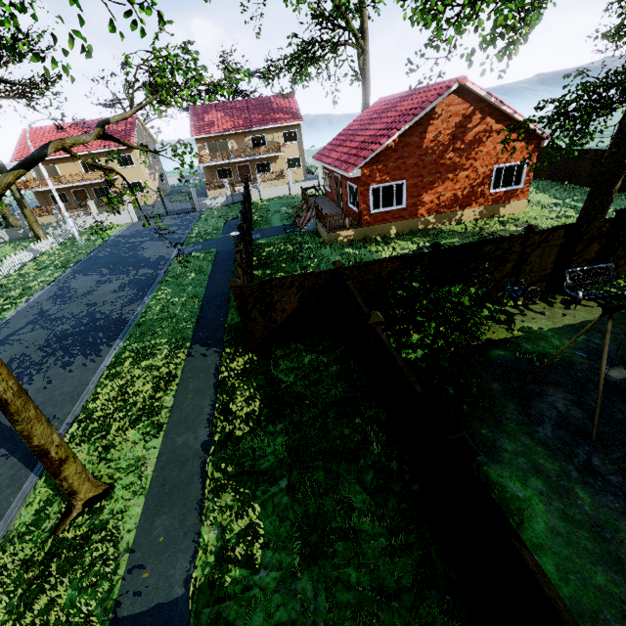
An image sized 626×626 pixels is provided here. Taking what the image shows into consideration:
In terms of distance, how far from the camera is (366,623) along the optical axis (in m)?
4.32

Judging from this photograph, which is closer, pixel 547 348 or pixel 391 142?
pixel 547 348

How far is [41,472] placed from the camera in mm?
7359

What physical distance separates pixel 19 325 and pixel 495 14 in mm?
22367

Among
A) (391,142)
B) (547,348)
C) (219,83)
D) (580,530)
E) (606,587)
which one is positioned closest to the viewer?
(606,587)

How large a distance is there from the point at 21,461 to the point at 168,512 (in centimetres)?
474

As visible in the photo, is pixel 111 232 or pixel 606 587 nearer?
pixel 606 587

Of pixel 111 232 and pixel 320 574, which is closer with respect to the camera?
pixel 320 574

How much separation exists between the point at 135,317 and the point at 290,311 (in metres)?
8.25

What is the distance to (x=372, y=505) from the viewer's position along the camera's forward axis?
223 inches

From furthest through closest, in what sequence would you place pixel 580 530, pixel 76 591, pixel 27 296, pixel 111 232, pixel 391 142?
1. pixel 111 232
2. pixel 27 296
3. pixel 391 142
4. pixel 76 591
5. pixel 580 530

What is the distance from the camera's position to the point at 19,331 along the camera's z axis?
13.9m

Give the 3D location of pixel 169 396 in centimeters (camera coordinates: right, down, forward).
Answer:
(-409, 239, 893)

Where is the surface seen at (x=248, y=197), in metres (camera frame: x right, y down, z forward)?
(-5.51, -9.97, 26.92)

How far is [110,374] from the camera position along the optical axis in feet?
33.7

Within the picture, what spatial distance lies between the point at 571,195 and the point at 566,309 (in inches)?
612

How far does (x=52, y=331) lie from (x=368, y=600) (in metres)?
15.3

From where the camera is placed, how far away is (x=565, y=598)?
4258 mm

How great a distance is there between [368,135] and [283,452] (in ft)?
58.0

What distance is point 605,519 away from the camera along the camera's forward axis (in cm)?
498

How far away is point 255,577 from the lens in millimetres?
5012

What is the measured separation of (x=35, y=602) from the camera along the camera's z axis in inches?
203

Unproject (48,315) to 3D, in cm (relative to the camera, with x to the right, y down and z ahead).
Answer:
(-1260, 12, 1491)
